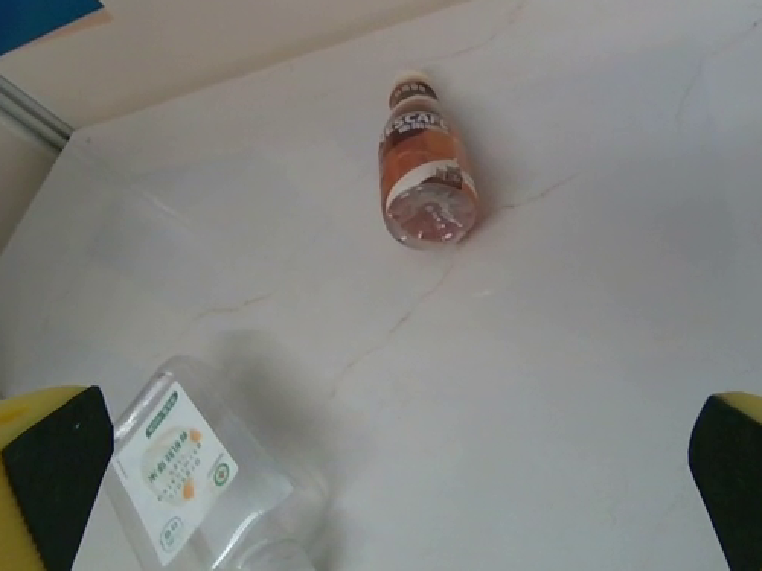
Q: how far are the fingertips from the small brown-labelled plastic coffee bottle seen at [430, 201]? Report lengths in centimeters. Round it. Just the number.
26
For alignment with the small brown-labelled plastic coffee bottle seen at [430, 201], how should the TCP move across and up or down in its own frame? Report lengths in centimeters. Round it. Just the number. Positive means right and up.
2, -8
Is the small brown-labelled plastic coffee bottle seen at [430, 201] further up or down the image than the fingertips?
up
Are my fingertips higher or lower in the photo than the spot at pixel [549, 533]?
higher
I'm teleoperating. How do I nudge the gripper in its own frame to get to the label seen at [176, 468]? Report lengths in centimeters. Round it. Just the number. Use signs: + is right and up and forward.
-12, -21, 16
